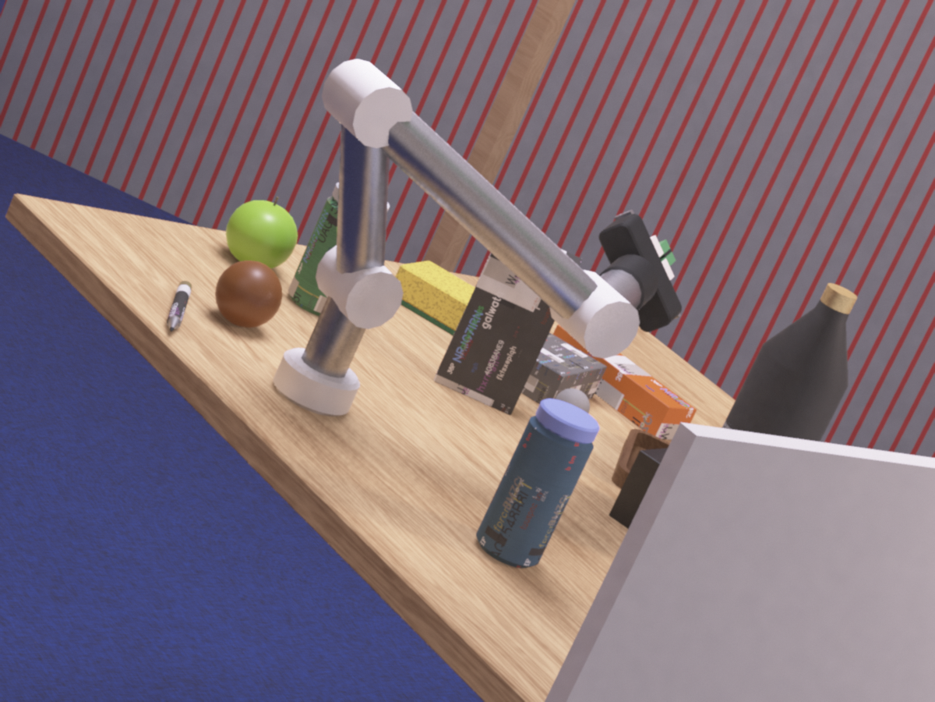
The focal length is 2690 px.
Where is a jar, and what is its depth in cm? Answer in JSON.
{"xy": [538, 483], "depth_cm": 235.7}
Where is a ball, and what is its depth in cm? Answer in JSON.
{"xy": [248, 294], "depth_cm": 263.6}
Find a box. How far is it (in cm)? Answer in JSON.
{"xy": [497, 338], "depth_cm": 275.4}
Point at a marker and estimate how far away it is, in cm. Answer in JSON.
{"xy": [179, 305], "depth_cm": 261.2}
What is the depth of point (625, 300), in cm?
248.9
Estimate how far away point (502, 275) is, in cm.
273.5
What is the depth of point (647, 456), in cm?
259.3
